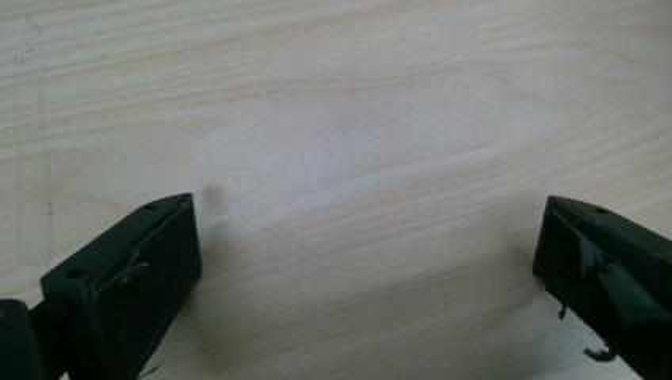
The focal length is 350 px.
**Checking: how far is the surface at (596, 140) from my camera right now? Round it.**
11 centimeters.

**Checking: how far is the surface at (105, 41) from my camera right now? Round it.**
12 centimeters.

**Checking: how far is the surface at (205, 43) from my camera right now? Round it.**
12 centimeters.

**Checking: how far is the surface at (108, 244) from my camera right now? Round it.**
6 centimeters.

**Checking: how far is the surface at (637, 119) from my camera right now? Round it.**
11 centimeters.

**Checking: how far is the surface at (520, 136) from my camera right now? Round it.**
11 centimeters.

